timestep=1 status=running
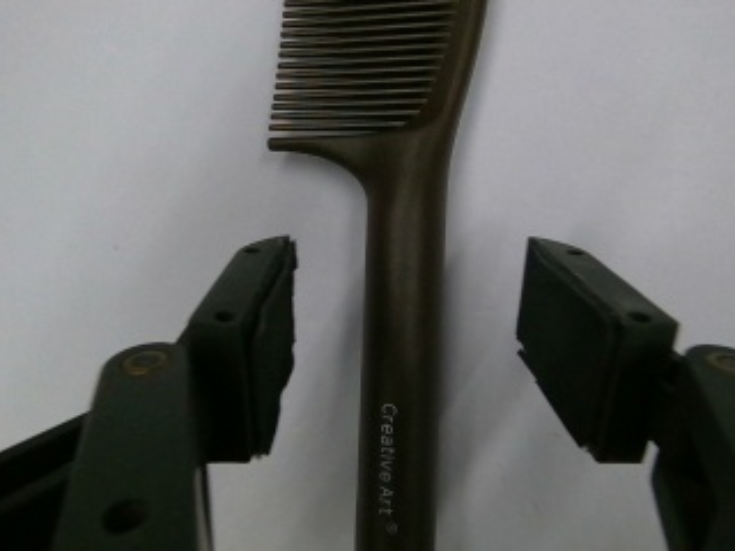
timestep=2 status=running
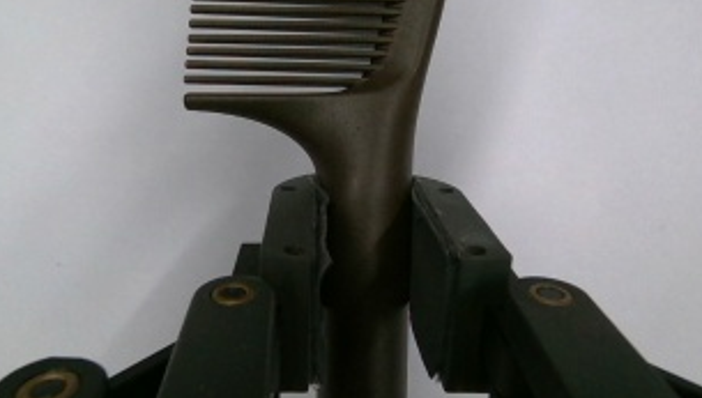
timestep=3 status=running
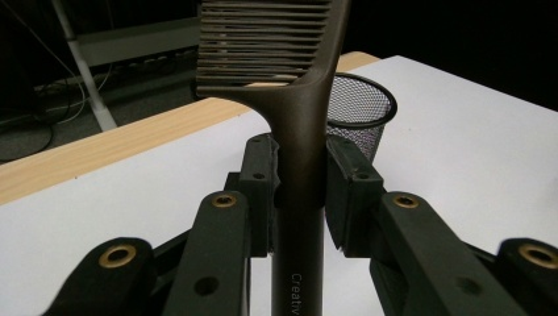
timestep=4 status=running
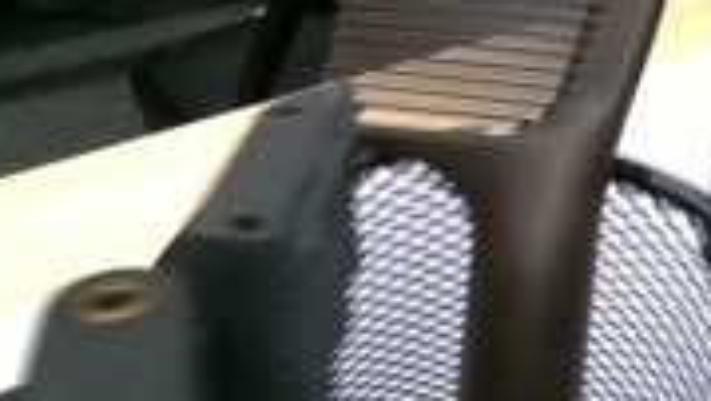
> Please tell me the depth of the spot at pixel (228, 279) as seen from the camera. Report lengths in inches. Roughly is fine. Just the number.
3
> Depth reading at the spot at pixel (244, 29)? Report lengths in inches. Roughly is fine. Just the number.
35
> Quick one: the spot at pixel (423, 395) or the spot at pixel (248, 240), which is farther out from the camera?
spot at pixel (423, 395)
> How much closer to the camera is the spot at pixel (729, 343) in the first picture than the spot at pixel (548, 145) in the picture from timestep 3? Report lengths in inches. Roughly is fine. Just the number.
10
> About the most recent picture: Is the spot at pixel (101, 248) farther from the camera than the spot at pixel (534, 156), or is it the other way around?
spot at pixel (101, 248)
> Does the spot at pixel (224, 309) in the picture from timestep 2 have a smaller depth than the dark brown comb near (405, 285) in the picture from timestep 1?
yes
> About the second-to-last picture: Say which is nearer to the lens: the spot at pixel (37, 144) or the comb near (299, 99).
comb near (299, 99)
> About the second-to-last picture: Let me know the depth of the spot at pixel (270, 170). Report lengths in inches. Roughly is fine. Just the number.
3
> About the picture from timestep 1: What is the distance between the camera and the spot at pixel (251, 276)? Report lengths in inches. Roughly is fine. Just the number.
3
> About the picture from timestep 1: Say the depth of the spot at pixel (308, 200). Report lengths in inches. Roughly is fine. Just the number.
5
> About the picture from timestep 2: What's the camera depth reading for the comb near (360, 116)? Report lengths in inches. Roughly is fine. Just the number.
4
